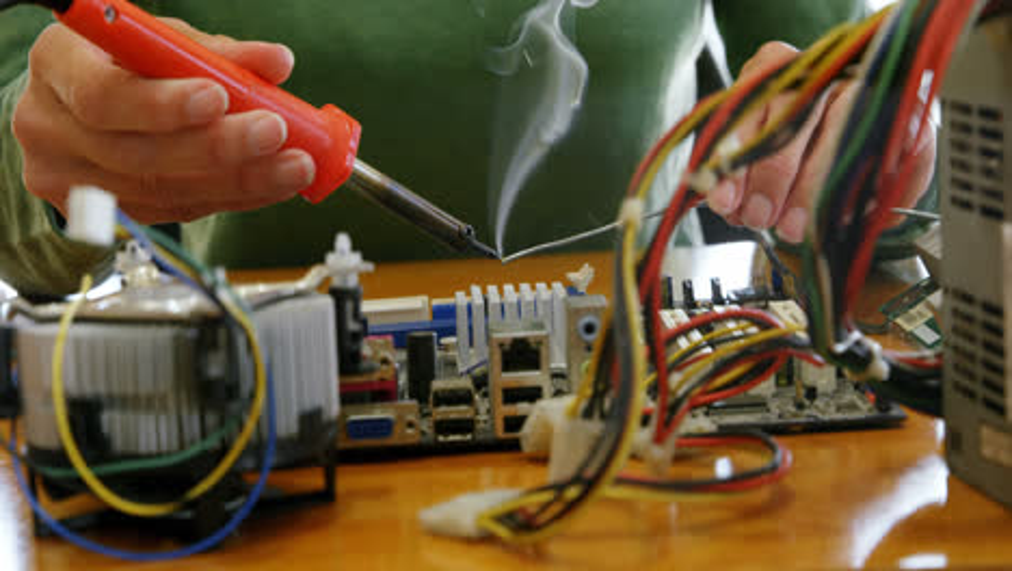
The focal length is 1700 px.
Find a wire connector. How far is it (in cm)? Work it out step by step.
Position in the image: (463, 513)
Endpoints: (422, 526), (522, 492)
Span in pixels = sqrt((522 - 422)**2 + (526 - 492)**2) = 106 px
Real span ~ 2.8 cm
Depth = focal length * real span / span in pixels = 1700 * 2.8 / 106 = 44.9 cm
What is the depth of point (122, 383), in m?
0.437
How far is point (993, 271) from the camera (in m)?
0.456
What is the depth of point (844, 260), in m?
0.444
